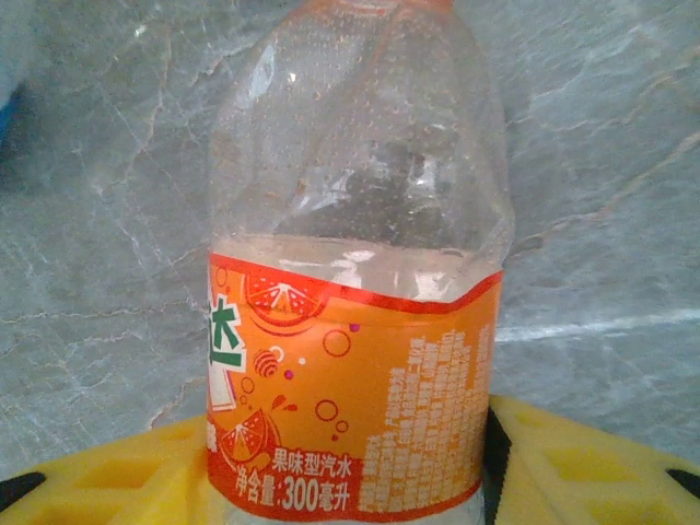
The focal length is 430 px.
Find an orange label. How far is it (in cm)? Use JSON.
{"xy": [348, 404], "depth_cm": 6.6}
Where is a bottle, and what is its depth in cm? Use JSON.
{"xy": [397, 259], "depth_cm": 7.0}
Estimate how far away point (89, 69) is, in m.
0.14
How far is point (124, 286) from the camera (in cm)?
16.6
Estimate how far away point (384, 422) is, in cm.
6.6
